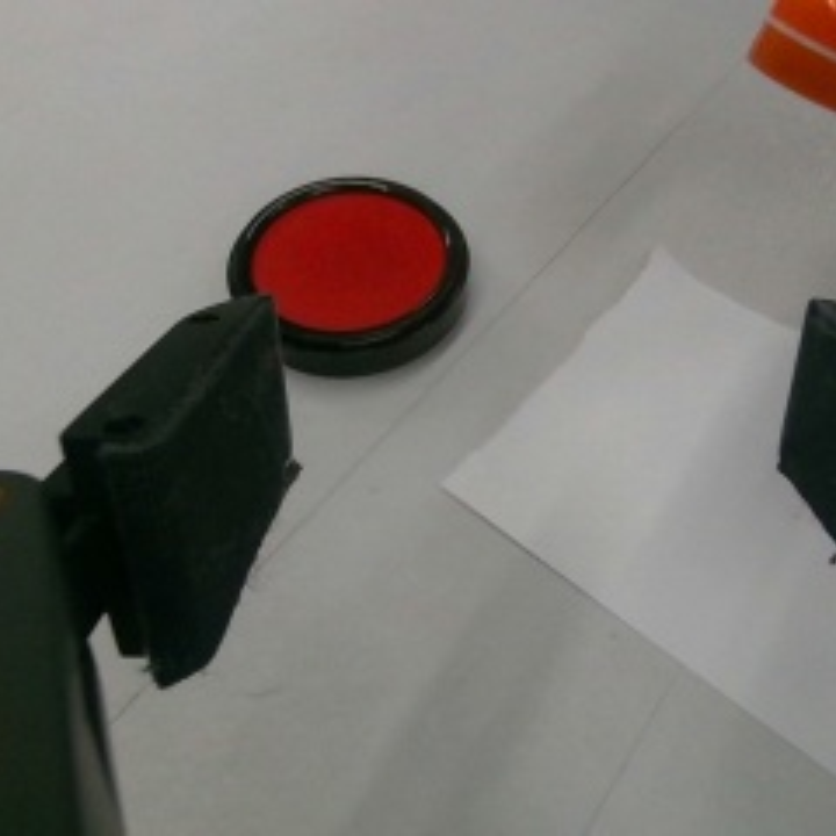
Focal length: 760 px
Suppose you stand behind the camera facing the same way. Which shoulder, left or right, is the paper seen at (x=625, y=478) closer to?
Answer: Right.
Hit the paper seen at (x=625, y=478) sideways toward the farthest side edge of the frame. Which way is that, right or left?
Answer: Left.
